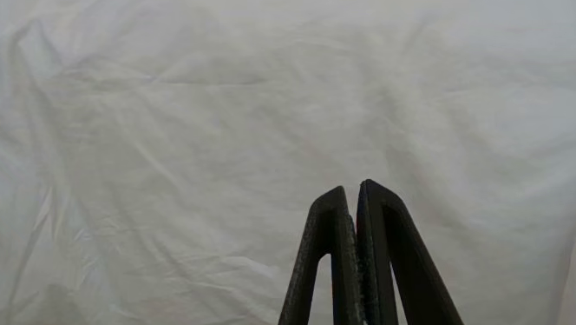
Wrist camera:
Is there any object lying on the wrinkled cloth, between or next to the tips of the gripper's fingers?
No, there is only bare cloth around the tips of the fingers.
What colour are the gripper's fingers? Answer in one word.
Black
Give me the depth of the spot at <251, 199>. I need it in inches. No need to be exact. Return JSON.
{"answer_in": 20}
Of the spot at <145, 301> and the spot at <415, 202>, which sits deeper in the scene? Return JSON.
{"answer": "spot at <145, 301>"}
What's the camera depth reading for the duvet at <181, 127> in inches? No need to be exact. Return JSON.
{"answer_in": 21}
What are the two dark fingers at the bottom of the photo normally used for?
They are used for gripping and picking up objects.
